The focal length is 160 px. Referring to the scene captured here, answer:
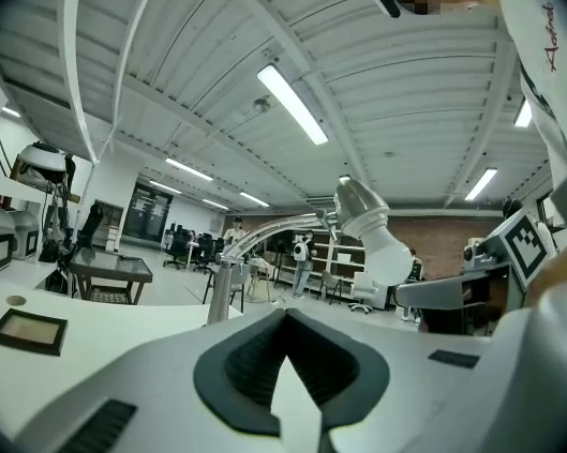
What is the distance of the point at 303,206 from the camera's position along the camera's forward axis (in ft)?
16.81

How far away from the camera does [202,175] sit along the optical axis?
3636 millimetres

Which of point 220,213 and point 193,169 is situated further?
point 220,213

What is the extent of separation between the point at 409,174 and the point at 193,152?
4.79 metres

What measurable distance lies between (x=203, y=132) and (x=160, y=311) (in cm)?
283.6

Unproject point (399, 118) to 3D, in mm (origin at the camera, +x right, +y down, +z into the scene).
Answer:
(1521, -1424, 1620)

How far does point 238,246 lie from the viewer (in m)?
0.23

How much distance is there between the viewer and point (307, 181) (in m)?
4.06

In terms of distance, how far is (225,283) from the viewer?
22.5 cm

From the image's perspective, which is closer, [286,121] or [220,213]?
[286,121]

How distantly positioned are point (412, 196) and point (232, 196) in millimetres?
5259

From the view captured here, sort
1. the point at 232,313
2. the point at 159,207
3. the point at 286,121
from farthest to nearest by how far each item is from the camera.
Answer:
the point at 159,207
the point at 286,121
the point at 232,313

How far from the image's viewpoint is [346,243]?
456.4 cm

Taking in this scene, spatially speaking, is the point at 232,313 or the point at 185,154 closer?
the point at 232,313

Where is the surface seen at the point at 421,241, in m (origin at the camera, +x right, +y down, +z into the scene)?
(3.665, 0.399, 3.522)

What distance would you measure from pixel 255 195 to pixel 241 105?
10.746 ft

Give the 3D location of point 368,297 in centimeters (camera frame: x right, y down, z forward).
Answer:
(192.0, 160.7, 325.6)

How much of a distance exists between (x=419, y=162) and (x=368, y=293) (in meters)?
2.92

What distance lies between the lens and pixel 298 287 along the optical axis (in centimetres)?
368.7

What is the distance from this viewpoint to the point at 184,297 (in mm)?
2262

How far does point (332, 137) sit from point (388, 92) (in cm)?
109.2

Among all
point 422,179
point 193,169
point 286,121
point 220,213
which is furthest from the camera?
point 220,213

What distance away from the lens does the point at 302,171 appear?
3617mm
